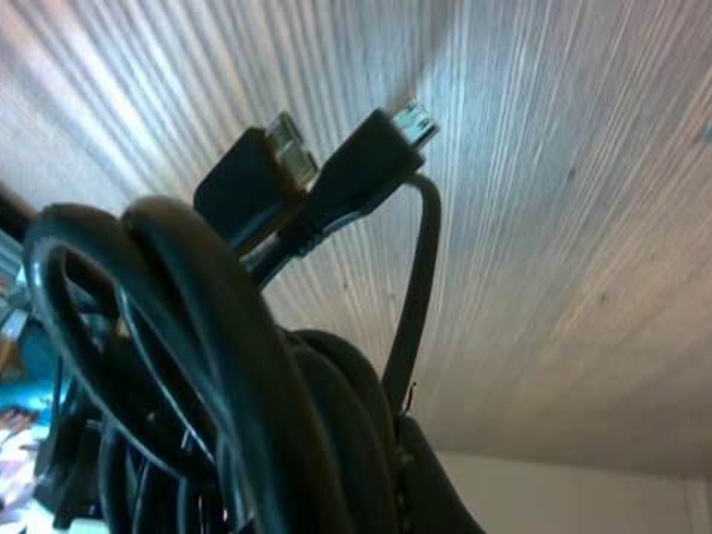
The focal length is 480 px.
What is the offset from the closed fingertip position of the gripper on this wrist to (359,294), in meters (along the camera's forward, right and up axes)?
(0.250, 0.001, 0.014)

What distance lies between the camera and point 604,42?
0.152 meters

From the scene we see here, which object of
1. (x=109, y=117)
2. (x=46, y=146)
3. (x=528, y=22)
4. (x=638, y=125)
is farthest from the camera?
(x=46, y=146)

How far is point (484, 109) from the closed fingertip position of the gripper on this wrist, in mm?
138

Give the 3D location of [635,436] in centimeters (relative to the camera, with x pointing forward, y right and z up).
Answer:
(58.6, 35.0, -21.2)

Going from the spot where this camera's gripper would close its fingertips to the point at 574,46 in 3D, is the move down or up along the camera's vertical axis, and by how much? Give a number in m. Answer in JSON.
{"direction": "up", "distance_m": 0.107}

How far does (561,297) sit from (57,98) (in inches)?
11.55

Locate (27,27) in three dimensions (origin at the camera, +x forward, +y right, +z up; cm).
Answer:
(18.2, -12.3, 9.0)

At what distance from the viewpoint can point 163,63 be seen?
0.187m

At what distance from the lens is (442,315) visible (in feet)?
1.166

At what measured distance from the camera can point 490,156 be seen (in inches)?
8.08

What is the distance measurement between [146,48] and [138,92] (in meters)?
0.025

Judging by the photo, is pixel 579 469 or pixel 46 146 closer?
pixel 46 146

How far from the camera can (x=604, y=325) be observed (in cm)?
33.1

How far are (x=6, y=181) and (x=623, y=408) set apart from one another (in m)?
0.564

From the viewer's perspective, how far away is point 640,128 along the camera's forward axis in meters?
0.180

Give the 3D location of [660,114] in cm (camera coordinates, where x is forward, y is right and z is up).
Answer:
(17.3, 11.3, 5.6)

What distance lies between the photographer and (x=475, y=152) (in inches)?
8.06

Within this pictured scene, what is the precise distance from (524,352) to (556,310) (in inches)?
3.30

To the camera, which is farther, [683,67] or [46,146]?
[46,146]

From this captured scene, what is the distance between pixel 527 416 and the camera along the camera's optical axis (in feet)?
1.882

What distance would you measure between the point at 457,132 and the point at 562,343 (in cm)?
23.8

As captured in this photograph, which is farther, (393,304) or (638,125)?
(393,304)

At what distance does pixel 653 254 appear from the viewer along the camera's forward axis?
249 millimetres

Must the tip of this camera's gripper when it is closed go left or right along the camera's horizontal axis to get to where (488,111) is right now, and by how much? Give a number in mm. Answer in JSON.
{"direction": "right", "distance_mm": 50}

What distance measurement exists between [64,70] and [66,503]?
0.332 metres

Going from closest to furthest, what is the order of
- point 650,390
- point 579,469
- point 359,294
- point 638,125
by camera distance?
point 638,125 → point 359,294 → point 650,390 → point 579,469
